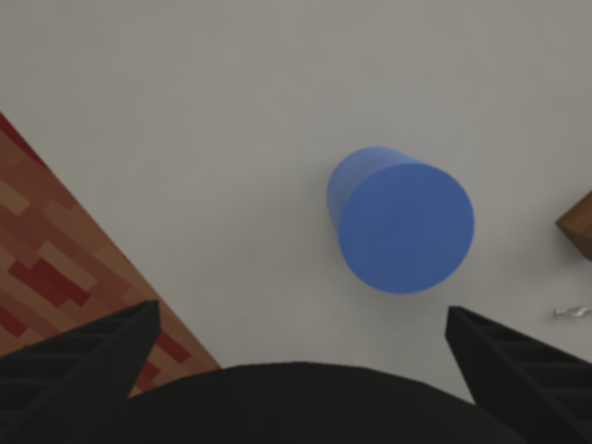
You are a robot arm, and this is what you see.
[INFO] camera range to the cylinder seen at (398, 220): 14.4 centimetres
[INFO] camera range to the surface at (243, 350): 22.7 centimetres
[INFO] camera range to the surface at (94, 56): 18.5 centimetres
